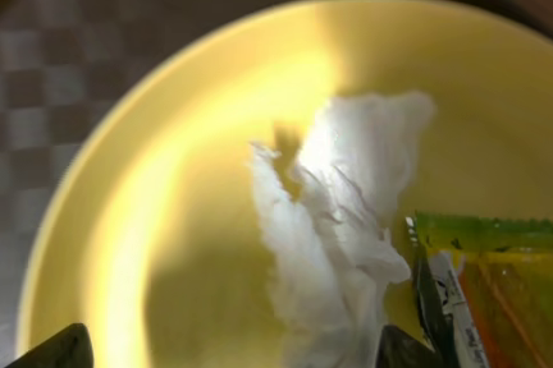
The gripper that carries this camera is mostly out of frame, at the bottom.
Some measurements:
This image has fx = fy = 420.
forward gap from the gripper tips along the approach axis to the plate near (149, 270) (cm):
3
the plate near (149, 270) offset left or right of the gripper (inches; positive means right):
-1
